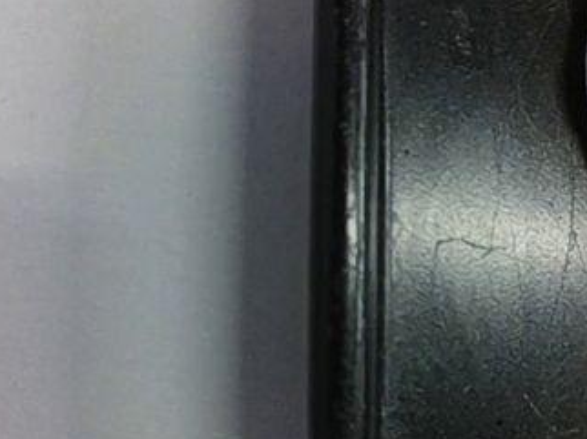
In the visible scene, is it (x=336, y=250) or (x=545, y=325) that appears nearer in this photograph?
(x=336, y=250)

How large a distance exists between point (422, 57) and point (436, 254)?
3.4 cm

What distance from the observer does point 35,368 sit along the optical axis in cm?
9.4

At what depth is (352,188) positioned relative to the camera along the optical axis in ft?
0.272

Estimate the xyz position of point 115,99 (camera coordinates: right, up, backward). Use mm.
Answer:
(-29, 20, -99)

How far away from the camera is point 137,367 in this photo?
96 mm

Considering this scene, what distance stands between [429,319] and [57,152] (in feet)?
0.220

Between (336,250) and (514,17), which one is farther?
(514,17)

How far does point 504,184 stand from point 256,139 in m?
0.043

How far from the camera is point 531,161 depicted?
103 mm

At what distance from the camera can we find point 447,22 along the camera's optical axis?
0.104 m

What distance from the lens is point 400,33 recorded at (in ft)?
0.338

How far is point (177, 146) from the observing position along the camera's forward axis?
0.099 meters

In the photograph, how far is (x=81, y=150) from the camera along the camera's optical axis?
3.83 inches

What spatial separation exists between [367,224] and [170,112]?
39 mm

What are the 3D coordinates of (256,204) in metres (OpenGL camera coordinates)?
(-0.006, 0.002, -0.100)

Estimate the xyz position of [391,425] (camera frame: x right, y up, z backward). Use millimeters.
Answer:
(16, -34, -98)

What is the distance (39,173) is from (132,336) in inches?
1.20

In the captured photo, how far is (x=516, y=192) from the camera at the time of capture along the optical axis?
10.3 cm

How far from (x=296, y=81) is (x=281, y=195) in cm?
2.0
